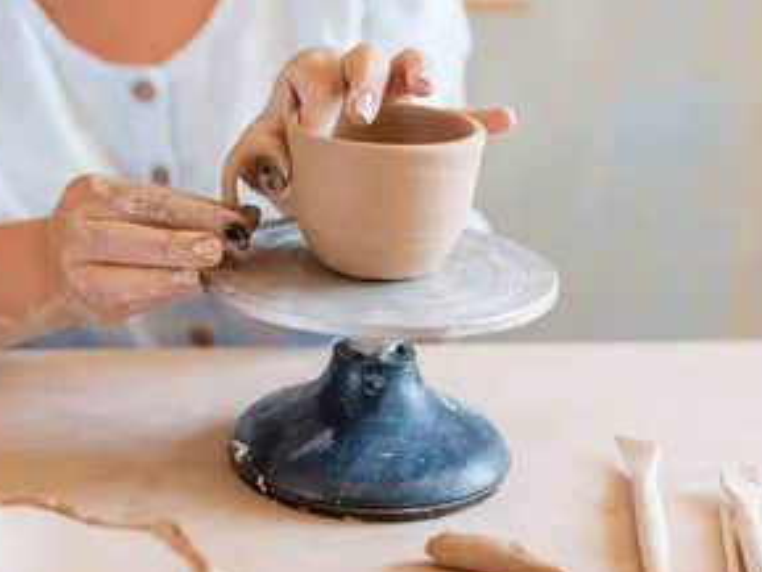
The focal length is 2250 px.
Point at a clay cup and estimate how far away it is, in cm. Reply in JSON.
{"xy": [375, 188], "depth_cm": 108.8}
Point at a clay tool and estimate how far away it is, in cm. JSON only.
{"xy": [652, 549], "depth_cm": 105.0}
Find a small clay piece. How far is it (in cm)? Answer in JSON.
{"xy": [489, 557], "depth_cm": 103.4}
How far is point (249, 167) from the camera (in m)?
1.171
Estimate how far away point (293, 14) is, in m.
1.499
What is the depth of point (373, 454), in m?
1.094
